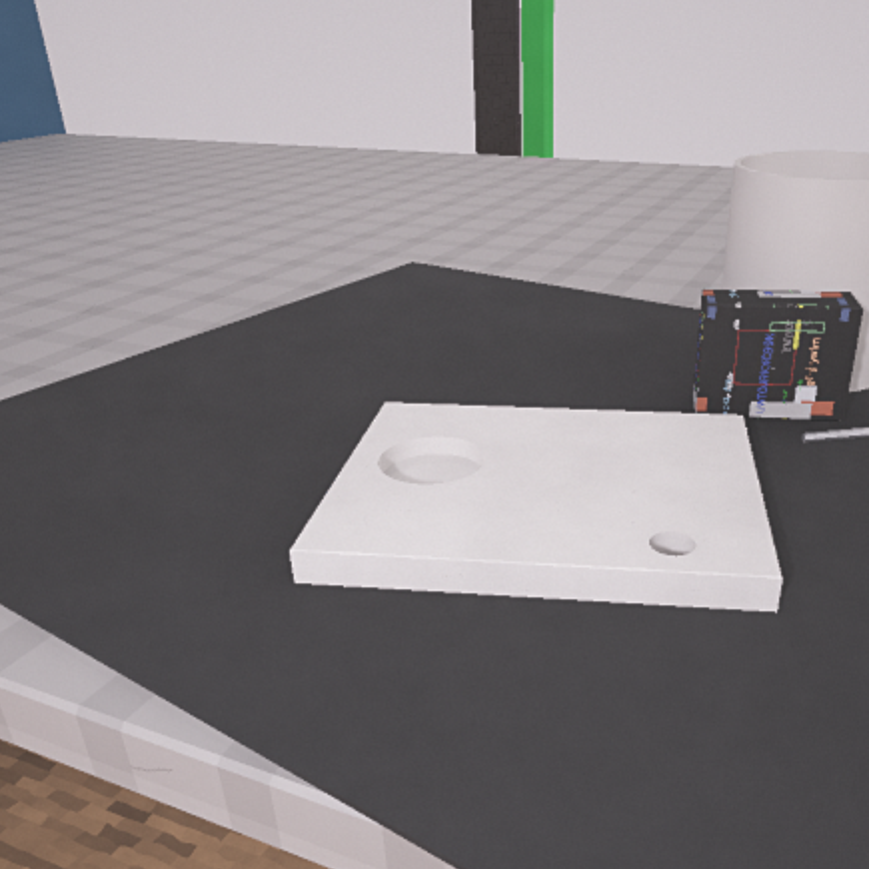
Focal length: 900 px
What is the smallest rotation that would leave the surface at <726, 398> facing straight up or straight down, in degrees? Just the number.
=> 90
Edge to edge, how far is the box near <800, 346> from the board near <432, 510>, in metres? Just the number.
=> 0.026
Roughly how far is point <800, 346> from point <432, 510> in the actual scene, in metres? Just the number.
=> 0.186
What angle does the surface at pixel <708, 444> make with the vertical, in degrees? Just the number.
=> 90
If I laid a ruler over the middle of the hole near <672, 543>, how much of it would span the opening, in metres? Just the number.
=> 0.015
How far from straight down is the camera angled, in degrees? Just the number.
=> 66
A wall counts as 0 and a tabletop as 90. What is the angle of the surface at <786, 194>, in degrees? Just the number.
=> 0
